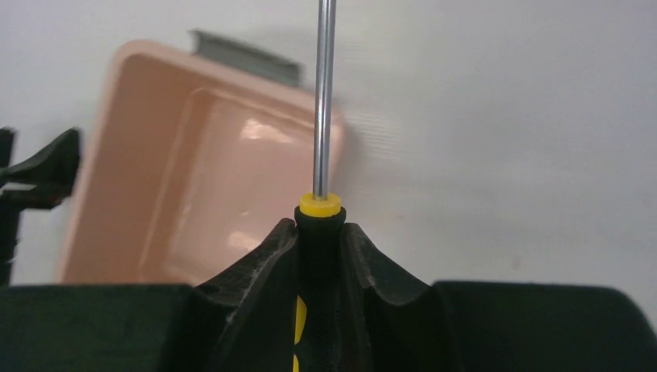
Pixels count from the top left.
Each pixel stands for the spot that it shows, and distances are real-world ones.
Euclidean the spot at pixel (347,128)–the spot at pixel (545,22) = 239 millimetres.
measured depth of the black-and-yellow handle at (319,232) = 128 millimetres.
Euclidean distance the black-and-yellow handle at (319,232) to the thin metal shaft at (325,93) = 54 millimetres.
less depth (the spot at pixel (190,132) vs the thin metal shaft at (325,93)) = The thin metal shaft at (325,93).
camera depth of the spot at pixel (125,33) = 434 millimetres.
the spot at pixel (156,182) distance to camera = 387 millimetres.
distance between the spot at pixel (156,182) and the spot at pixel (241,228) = 114 millimetres.
